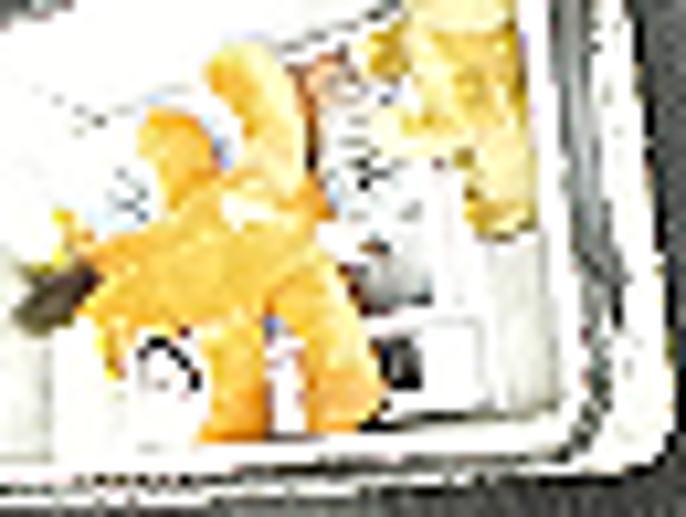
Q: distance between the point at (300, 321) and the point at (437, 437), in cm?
Somewhere around 11.4 centimetres.
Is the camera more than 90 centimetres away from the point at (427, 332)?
no
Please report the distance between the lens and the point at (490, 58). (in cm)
Its depth is about 45.2 centimetres.
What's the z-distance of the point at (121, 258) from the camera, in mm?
Close to 495 millimetres.
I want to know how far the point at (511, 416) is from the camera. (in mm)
Looks like 535 millimetres.
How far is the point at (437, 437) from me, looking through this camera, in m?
0.398 metres, roughly.
